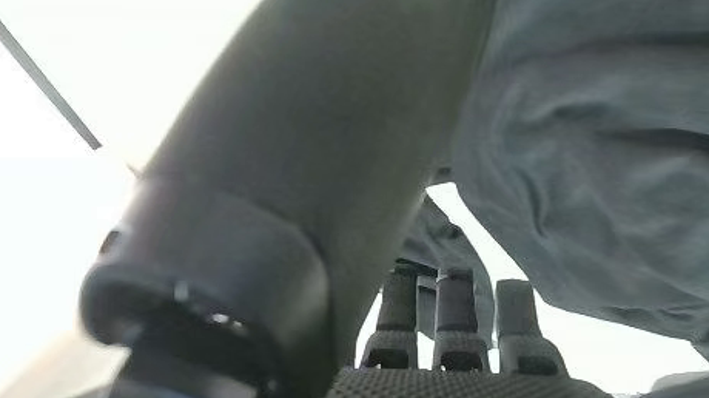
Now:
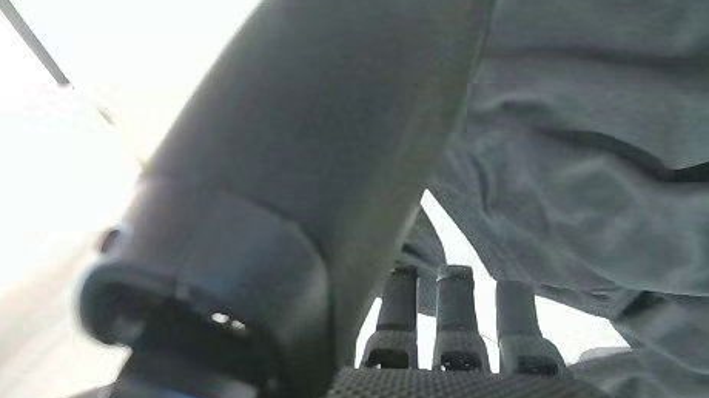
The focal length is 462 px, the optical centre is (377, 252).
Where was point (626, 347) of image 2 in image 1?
out of view
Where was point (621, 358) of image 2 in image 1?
[706, 384]
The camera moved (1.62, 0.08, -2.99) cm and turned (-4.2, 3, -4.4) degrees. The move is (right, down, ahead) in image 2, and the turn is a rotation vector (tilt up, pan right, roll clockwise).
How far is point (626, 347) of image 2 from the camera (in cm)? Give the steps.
Same point in image 1: out of view, so can't triangulate
Estimated depth ≈ 41.5 cm
